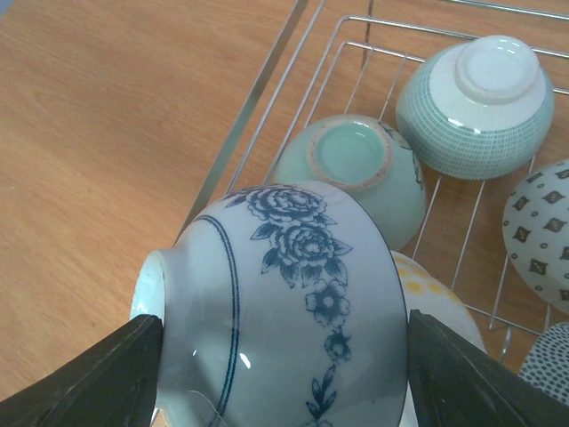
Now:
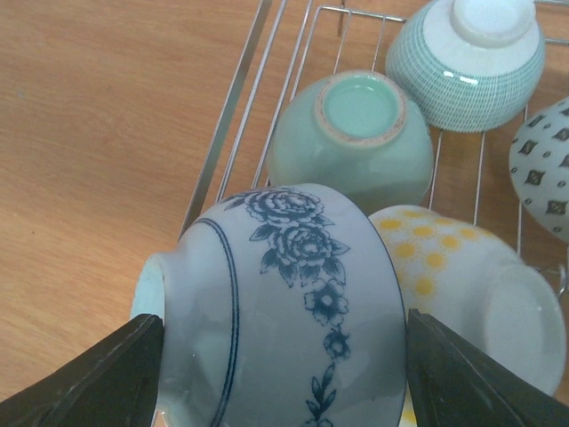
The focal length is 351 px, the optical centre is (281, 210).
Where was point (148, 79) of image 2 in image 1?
[204, 74]
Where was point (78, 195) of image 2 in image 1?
[129, 166]
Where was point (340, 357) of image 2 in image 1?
moved
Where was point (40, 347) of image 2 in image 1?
[79, 285]
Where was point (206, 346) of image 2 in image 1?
moved
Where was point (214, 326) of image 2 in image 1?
moved
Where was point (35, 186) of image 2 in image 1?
[97, 153]
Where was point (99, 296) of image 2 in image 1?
[130, 254]
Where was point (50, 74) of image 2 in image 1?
[126, 59]
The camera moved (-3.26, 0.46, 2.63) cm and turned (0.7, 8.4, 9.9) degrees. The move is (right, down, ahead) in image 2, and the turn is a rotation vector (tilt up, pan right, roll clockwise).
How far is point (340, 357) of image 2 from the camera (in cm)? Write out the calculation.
Match in image 1: it moved, so can't triangulate
Depth: about 8.8 cm
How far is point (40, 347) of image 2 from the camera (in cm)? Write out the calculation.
Match in image 1: (79, 285)
Lens distortion: small
With the camera's turn undone = (79, 285) rotated by (-0.7, -8.4, -9.9) degrees = (22, 339)
Disparity in x = 22 - 40 = -18 px
Pixels from centre = 22 - 281 = -259 px
Depth = (focal length * move right - pixels from centre * move ahead) / disparity = (351 * (-3.26) - (-259) * 2.63) / (-18) = (-1144.26 - (-681.17)) / (-18) = -463.09 / (-18) = 25.7 cm
